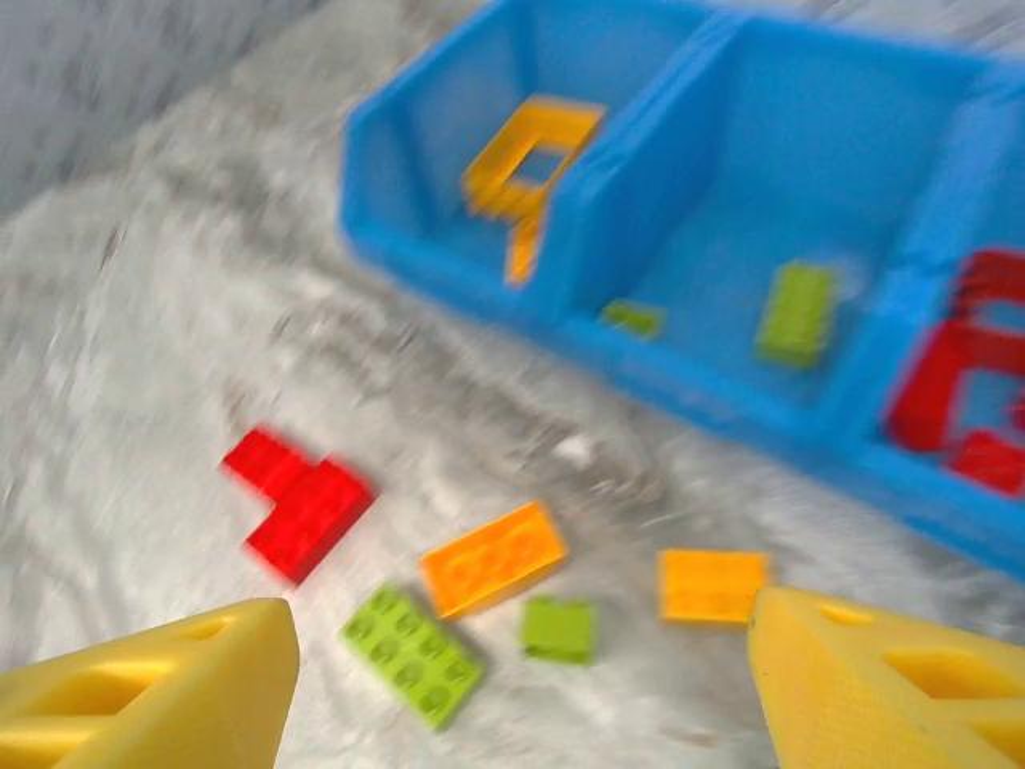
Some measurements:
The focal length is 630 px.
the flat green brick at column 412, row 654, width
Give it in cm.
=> It measures about 3.4cm.
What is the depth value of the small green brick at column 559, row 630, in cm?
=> It's 26.8cm away.
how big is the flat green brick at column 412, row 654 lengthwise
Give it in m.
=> That's around 0.065m.
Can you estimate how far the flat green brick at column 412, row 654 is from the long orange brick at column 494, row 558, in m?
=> They're about 0.056m apart.
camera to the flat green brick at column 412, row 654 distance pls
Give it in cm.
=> 28.1cm.
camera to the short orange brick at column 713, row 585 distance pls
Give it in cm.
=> Roughly 28.4cm.
